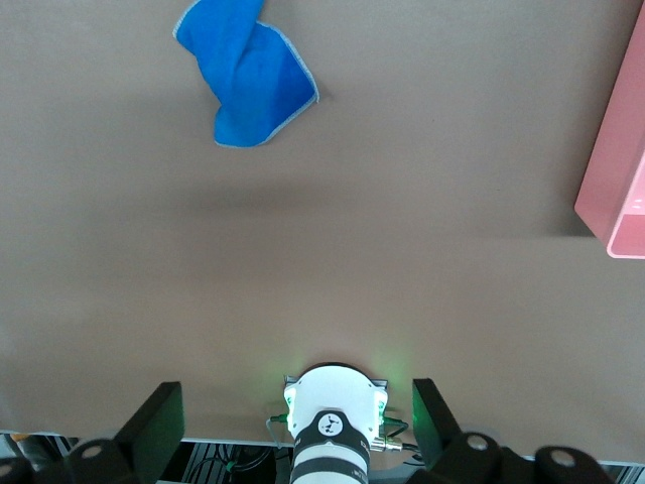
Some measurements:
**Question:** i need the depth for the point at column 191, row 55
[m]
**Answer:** 0.465 m

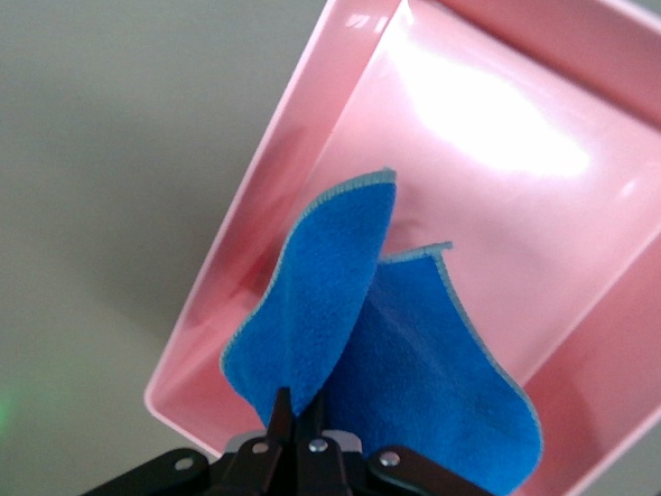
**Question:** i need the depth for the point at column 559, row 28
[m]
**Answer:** 0.217 m

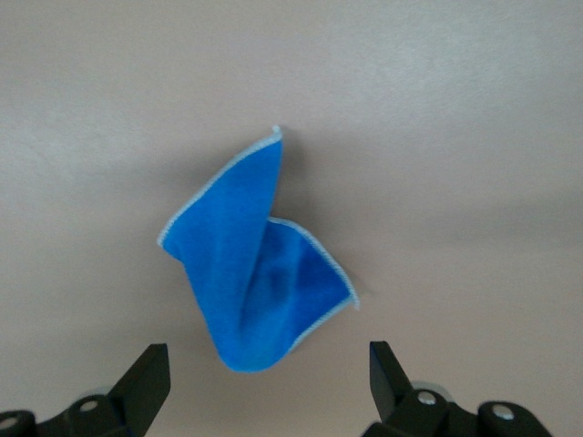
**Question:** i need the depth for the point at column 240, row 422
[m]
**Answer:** 0.376 m

